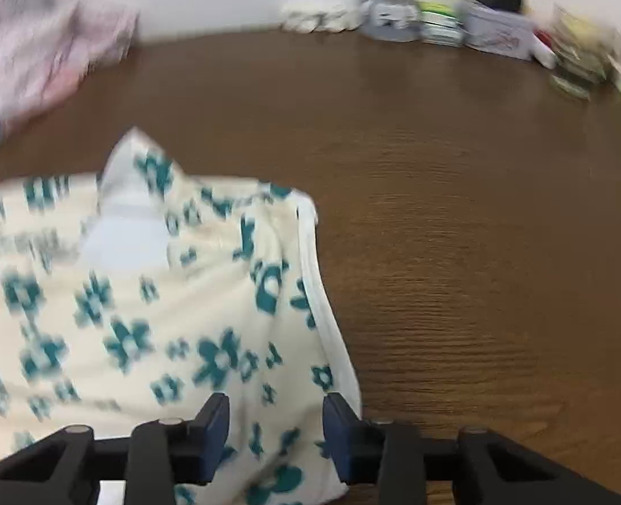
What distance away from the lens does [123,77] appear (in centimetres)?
45.9

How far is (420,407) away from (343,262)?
9.7 cm

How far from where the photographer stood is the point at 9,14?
1.650ft

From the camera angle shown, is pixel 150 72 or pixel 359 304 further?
pixel 150 72

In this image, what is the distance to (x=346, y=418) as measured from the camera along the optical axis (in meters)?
0.100

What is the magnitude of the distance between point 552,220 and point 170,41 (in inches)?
21.15

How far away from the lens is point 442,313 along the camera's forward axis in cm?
22.5

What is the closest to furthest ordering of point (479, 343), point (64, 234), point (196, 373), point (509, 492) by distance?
point (509, 492) → point (196, 373) → point (479, 343) → point (64, 234)

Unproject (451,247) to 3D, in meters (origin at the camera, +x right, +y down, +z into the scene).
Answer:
(0.089, -0.004, 0.260)

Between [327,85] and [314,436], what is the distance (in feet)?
1.155

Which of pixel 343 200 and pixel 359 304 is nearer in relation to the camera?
pixel 359 304

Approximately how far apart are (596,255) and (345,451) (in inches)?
10.47

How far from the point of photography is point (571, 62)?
437mm

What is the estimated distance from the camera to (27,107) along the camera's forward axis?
413 mm

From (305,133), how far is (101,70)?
0.337m

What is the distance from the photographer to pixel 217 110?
381 millimetres

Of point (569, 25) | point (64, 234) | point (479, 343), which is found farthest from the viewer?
point (569, 25)

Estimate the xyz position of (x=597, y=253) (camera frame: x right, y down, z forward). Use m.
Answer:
(0.210, -0.005, 0.261)

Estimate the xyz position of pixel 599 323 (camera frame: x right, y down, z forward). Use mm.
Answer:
(183, 38, 220)

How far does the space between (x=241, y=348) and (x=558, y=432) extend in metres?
0.167

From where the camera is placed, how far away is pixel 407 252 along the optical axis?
256 mm

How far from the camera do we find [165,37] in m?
0.559

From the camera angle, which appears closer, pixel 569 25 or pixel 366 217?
pixel 366 217
